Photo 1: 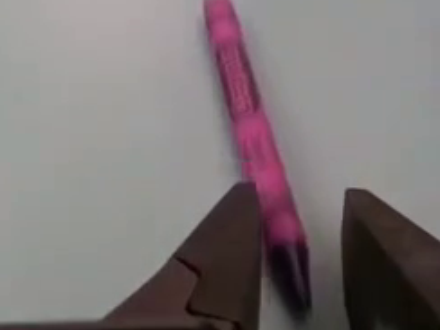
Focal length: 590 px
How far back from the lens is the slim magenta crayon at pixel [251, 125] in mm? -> 124
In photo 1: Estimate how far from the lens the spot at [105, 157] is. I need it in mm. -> 125
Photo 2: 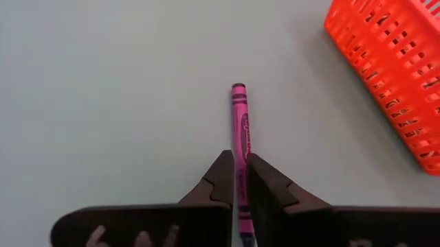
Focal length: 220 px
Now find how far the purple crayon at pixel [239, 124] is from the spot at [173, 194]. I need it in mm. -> 50
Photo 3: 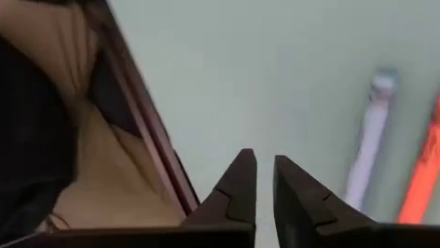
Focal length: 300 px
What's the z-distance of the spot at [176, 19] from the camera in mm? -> 189
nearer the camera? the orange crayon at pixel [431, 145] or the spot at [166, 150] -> orange crayon at pixel [431, 145]
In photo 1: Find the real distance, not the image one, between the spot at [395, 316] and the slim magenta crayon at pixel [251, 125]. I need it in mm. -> 56
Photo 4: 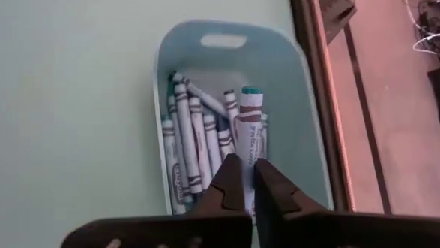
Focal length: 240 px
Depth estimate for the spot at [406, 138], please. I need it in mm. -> 1545
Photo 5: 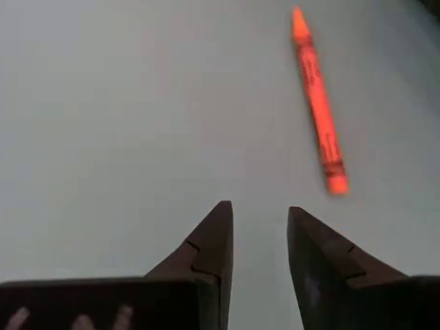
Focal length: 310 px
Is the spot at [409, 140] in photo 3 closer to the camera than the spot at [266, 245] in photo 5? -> Yes.
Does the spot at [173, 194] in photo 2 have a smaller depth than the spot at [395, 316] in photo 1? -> No.
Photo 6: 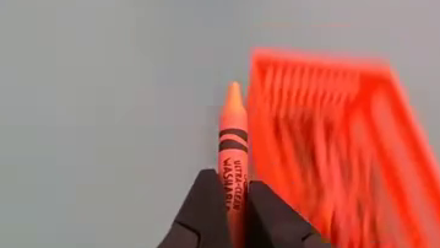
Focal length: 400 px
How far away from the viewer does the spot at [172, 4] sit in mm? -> 363
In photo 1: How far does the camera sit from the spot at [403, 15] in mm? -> 159
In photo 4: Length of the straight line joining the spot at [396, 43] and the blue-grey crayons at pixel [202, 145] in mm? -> 2042
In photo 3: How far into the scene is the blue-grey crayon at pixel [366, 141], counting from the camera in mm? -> 138
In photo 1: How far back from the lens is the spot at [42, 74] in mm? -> 141
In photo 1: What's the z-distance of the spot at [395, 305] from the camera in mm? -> 79
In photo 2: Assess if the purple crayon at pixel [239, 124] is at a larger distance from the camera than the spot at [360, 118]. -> No.
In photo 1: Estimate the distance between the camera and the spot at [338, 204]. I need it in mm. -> 117
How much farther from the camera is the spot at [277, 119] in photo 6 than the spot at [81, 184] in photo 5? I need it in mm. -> 143
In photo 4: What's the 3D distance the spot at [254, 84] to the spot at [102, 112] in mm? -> 123
